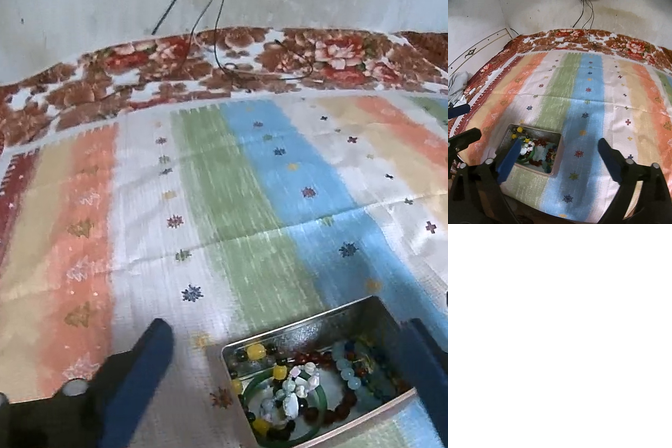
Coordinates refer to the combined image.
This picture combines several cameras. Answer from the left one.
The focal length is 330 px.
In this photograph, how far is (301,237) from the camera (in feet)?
1.303

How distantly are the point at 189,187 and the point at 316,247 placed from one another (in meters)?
0.211

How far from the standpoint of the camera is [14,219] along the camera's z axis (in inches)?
18.39

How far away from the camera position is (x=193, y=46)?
0.935 meters

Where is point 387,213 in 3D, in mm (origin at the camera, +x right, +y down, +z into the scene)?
(227, -16, 414)

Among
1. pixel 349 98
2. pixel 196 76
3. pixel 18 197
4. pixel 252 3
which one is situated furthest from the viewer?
pixel 252 3

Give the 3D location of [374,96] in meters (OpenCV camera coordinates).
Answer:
(0.383, -0.345, 0.743)

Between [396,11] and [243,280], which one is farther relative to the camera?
[396,11]

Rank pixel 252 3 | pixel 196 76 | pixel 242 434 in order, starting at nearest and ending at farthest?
1. pixel 242 434
2. pixel 196 76
3. pixel 252 3

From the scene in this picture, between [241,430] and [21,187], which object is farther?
[21,187]

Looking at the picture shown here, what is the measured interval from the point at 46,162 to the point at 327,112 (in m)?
0.605

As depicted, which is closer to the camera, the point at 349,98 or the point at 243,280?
the point at 243,280

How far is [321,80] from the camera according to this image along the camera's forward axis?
2.661 feet

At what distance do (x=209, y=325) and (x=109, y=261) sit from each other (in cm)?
15.6

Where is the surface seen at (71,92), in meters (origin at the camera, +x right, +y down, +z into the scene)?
(-0.450, -0.371, 0.805)

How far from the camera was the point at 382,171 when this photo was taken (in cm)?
48.4

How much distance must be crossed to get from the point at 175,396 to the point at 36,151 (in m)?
0.612

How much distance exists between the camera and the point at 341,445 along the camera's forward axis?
21.2 centimetres

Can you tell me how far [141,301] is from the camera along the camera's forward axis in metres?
0.341

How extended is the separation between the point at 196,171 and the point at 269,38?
685 mm

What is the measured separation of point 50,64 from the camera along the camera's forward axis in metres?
0.934

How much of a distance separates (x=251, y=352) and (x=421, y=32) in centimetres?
144.9

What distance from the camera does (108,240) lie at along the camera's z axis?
413 millimetres
